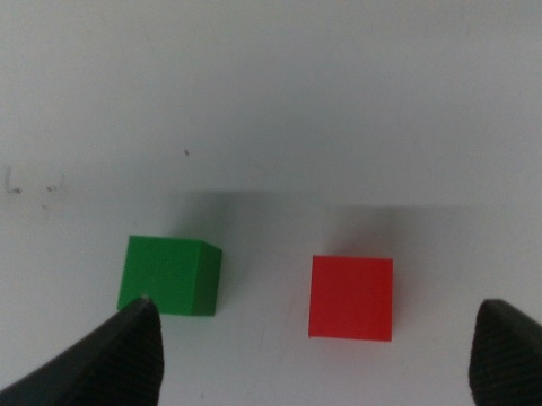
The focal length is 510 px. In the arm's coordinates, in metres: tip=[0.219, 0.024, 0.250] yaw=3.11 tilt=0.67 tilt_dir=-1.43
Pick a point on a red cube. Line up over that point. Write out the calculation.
Red cube: pixel (351, 283)
Going straight down, the gripper lands at: (344, 360)
Error right in the image ≈ 0.008 m
Error up in the image ≈ 0.041 m
Image right, in the arm's axes = (cos(yaw), sin(yaw)) = (cos(3.11), sin(3.11)) = (-1.000, 0.032)
Image up, in the arm's axes = (-sin(yaw), cos(yaw)) = (-0.032, -1.000)
Move = error right · image right + error up · image up = 0.008 · (-1.000, 0.032) + 0.041 · (-0.032, -1.000) = (-0.009, -0.041) m
Goal = tip + move = (0.219, 0.024) + (-0.009, -0.041) = (0.210, -0.017) m
Distance to move = √((-0.009)² + (-0.041)²) = 0.042 m
Lined up already (within 0.02 m)? 0.042 ≥ 0.02, so no
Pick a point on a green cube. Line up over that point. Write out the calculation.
Green cube: pixel (171, 272)
Going straight down, the gripper lands at: (344, 360)
Error right in the image ≈ -0.102 m
Error up in the image ≈ 0.050 m
Image right, in the arm's axes = (cos(yaw), sin(yaw)) = (cos(3.11), sin(3.11)) = (-1.000, 0.032)
Image up, in the arm's axes = (-sin(yaw), cos(yaw)) = (-0.032, -1.000)
Move = error right · image right + error up · image up = -0.102 · (-1.000, 0.032) + 0.050 · (-0.032, -1.000) = (0.100, -0.053) m
Goal = tip + move = (0.219, 0.024) + (0.100, -0.053) = (0.319, -0.029) m
Distance to move = √(0.100² + (-0.053)²) = 0.113 m
Lined up already (within 0.02 m)? 0.113 ≥ 0.02, so no
